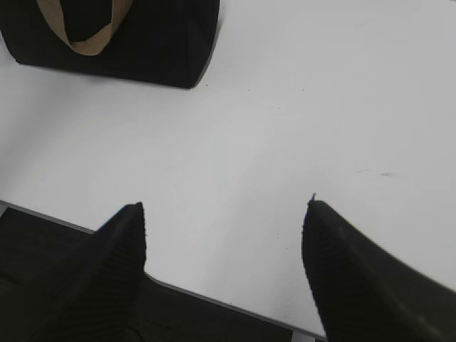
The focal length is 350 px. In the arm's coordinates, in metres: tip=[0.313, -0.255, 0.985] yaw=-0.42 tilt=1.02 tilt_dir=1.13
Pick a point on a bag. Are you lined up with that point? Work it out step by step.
Bag: pixel (157, 36)
Where the gripper would land, going straight down: (215, 328)
Error right in the image ~ -0.066 m
Error up in the image ~ 0.290 m
Image right, in the arm's axes = (cos(yaw), sin(yaw)) = (cos(-0.42), sin(-0.42)) = (0.913, -0.408)
Image up, in the arm's axes = (-sin(yaw), cos(yaw)) = (0.408, 0.913)
Move = error right * image right + error up * image up = -0.066 * (0.913, -0.408) + 0.290 * (0.408, 0.913) = (0.058, 0.292) m
Goal = tip + move = (0.313, -0.255) + (0.058, 0.292) = (0.371, 0.037) m
Length of the move = sqrt(0.058**2 + 0.292**2) = 0.298 m
Lined up (within 0.02 m)? 0.298 >= 0.02, so no
